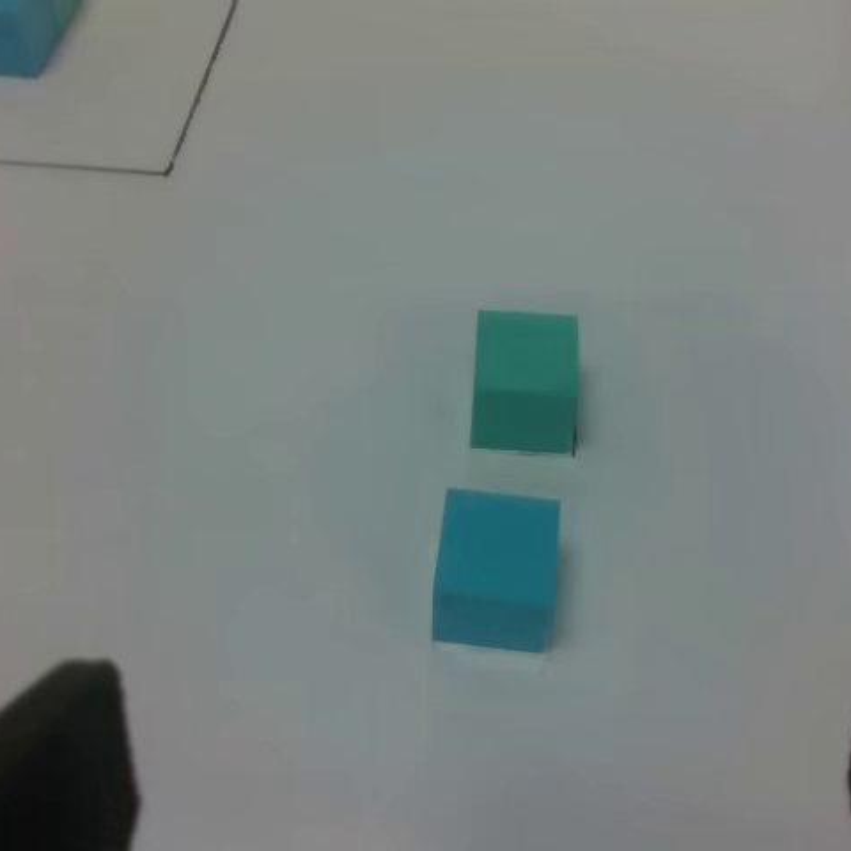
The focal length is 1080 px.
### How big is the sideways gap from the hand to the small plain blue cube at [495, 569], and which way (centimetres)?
right: 2.0 centimetres

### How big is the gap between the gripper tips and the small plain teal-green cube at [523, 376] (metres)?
0.295 metres

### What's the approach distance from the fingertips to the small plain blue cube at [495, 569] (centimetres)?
21.3 centimetres

